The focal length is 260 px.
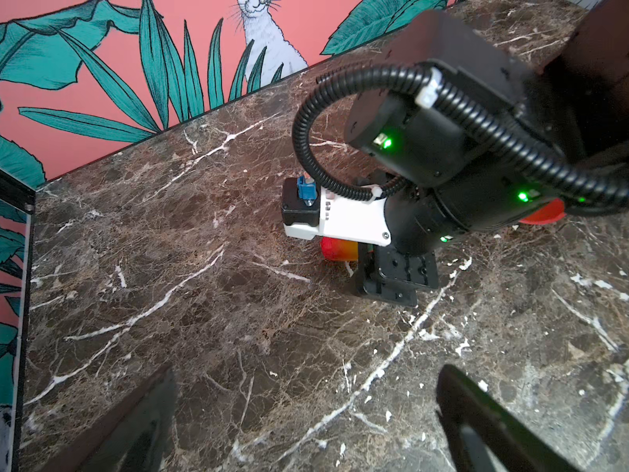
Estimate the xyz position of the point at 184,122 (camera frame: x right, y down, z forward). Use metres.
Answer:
(-0.255, -0.207, 0.503)

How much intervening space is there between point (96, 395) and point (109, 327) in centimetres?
7.3

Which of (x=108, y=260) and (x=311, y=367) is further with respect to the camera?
(x=108, y=260)

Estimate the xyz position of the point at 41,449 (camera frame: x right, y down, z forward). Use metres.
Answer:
(-0.301, 0.220, 0.288)

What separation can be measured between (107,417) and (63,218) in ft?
1.70

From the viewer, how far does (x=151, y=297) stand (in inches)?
13.95

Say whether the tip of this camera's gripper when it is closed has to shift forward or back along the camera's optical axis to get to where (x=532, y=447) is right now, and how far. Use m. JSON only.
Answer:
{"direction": "back", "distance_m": 0.031}

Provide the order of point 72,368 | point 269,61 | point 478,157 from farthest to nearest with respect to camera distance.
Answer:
point 269,61, point 72,368, point 478,157

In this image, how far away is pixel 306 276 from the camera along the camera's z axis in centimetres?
34.9

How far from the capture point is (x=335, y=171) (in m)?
0.42

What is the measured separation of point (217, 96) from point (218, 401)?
0.51 m

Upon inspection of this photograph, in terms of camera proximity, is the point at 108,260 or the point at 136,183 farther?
the point at 136,183

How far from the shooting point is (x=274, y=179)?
42.3 cm

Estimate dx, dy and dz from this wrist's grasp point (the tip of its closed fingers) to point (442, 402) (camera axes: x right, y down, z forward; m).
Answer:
(0.049, 0.007, 0.002)

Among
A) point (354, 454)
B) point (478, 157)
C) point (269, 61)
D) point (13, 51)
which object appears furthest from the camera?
point (269, 61)

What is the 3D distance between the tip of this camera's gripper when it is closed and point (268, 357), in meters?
0.24

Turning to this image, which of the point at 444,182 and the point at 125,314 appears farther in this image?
the point at 125,314

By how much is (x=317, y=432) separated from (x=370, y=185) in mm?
238

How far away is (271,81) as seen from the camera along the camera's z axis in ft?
1.85

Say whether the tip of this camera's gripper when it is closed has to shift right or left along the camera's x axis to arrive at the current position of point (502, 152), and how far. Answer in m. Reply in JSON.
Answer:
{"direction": "right", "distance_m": 0.087}

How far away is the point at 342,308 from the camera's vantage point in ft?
1.07

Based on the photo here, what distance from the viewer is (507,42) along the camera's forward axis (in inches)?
20.21

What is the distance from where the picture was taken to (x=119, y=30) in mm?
390

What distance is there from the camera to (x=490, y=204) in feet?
0.50

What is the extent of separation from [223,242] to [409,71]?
32.7 cm

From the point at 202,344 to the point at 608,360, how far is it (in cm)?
43.7

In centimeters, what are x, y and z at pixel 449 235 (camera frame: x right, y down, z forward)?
(9.3, -0.1, 18.8)
